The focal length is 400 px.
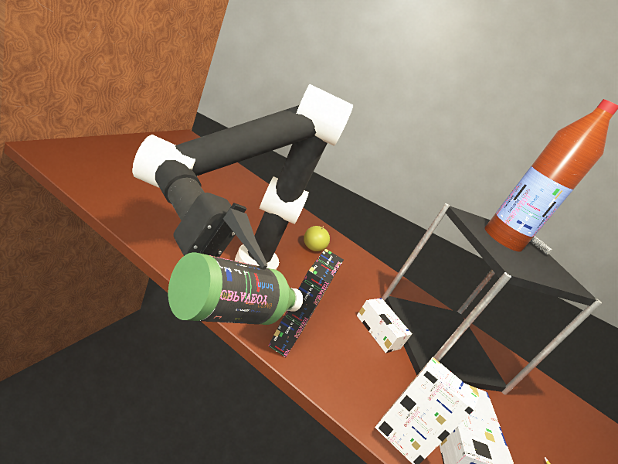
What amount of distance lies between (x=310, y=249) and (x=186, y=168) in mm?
526

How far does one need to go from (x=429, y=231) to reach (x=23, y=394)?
4.712 feet

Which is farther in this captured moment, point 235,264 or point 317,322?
point 317,322

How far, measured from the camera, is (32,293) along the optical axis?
1.26 m

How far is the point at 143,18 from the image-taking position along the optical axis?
103.1 cm

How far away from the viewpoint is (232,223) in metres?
0.50

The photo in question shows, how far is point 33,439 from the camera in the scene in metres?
1.28

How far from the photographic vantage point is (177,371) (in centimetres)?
168.0

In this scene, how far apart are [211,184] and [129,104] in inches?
12.75

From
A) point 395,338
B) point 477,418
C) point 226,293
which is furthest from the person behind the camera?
point 395,338

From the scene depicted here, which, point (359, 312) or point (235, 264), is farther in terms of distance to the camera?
point (359, 312)

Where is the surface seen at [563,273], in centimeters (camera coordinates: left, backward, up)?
(-53.3, -84.2, -8.7)

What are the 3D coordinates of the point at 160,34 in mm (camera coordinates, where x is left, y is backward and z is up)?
(407, -1100, 540)

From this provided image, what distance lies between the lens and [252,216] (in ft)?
3.65

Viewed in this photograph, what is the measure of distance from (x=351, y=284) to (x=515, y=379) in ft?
1.40

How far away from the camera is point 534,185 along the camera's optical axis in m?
0.78

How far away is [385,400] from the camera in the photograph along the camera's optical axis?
2.492 feet

